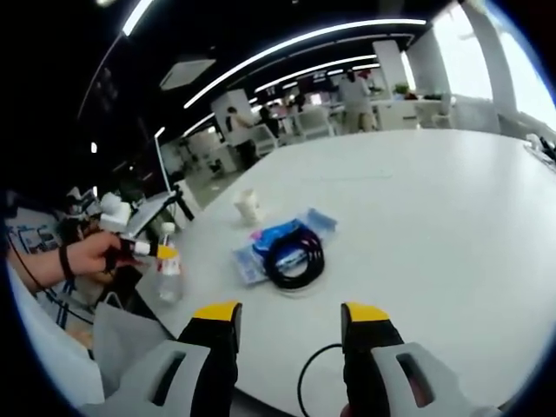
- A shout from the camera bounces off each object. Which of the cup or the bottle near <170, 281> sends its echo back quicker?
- the bottle
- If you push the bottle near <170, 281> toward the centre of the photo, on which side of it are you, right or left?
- left
